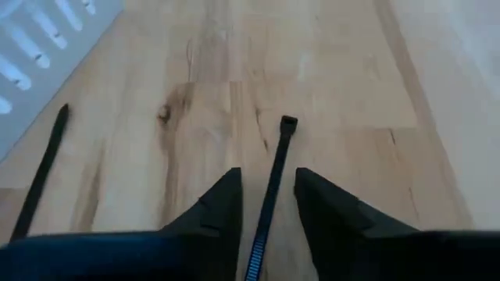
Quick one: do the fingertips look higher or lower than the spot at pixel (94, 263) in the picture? higher
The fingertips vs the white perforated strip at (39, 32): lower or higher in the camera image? lower
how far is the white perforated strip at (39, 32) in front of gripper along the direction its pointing 38 mm
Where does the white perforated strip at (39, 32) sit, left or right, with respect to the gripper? left
